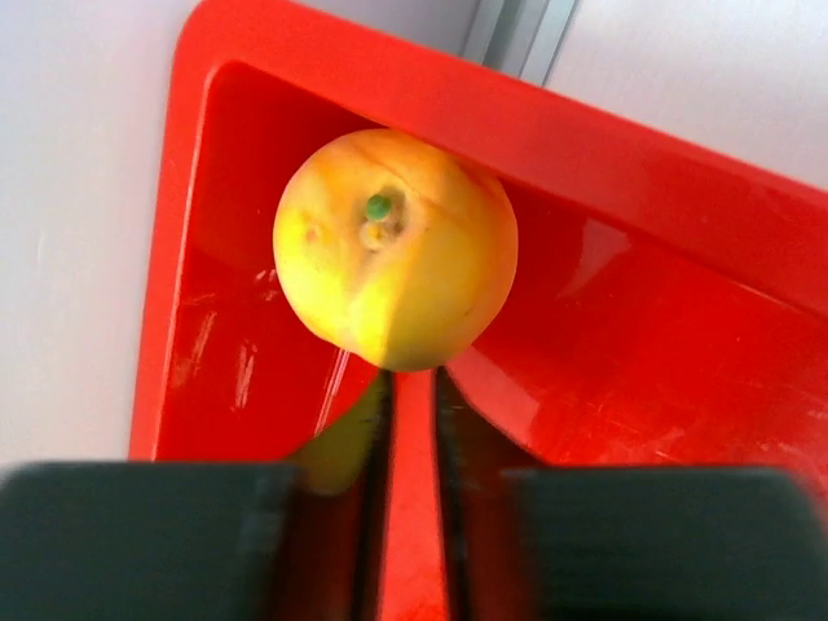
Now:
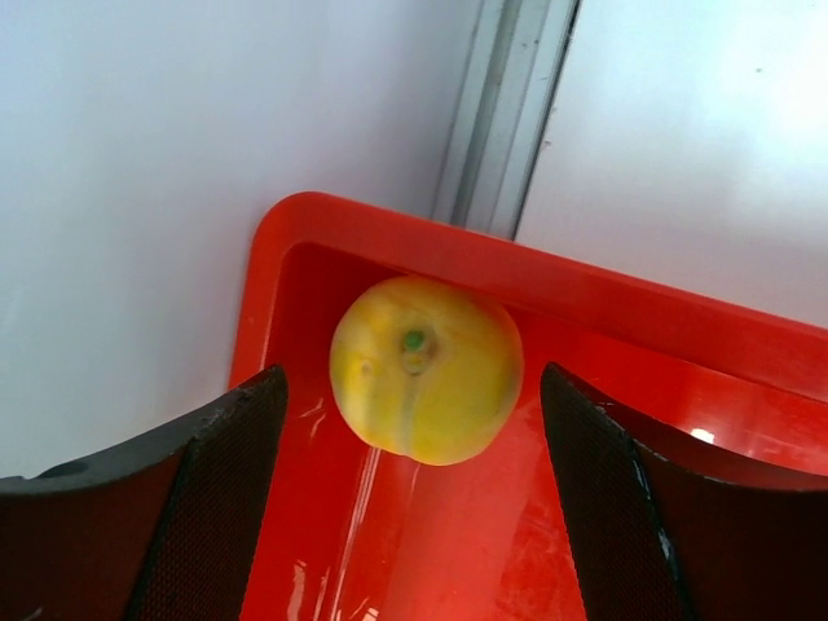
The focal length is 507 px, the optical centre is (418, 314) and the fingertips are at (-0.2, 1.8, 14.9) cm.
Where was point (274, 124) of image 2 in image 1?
out of view
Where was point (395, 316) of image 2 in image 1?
[360, 173]
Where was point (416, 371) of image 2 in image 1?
[376, 247]
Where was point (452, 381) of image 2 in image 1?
[419, 265]
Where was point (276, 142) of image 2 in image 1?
out of view
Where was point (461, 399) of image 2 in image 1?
[427, 289]
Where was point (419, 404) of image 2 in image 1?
[374, 288]
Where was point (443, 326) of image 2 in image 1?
[418, 195]
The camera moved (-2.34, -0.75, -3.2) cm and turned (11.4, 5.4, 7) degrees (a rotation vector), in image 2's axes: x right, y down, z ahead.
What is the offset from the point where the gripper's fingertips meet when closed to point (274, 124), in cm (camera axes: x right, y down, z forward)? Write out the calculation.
Same point in image 1: out of view, so can't triangulate
Estimated depth ~ 13.7 cm
Right of the camera = (x - centre x) * depth / focal length = (274 - 418) * 13.7 / 507 = -3.9 cm
Down from the camera = (y - centre y) * depth / focal length = (124 - 314) * 13.7 / 507 = -5.1 cm
Offset = (right, down, depth) - fingertips = (-3.9, -5.1, 13.7) - (-0.2, 1.8, 14.9) = (-3.7, -6.9, -1.2) cm
Between the fingers? no
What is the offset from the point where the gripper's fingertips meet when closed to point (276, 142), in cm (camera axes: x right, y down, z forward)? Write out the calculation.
Same point in image 1: out of view, so can't triangulate
Estimated depth ~ 13.9 cm
Right of the camera = (x - centre x) * depth / focal length = (276 - 418) * 13.9 / 507 = -3.9 cm
Down from the camera = (y - centre y) * depth / focal length = (142 - 314) * 13.9 / 507 = -4.7 cm
Offset = (right, down, depth) - fingertips = (-3.9, -4.7, 13.9) - (-0.2, 1.8, 14.9) = (-3.7, -6.5, -1.0) cm
Between the fingers? no
